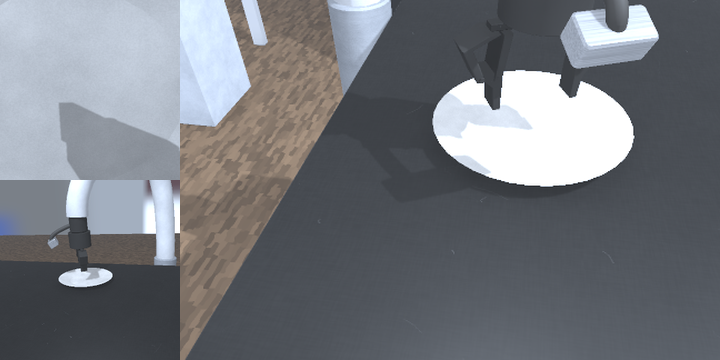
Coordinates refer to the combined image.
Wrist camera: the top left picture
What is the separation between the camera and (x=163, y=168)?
0.182 meters

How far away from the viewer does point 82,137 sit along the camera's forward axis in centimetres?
17.3

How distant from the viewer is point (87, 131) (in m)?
0.171

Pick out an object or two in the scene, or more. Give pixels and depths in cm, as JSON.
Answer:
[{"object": "plate", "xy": [63, 53], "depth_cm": 14.7}]

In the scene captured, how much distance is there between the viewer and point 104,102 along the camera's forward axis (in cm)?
16.2
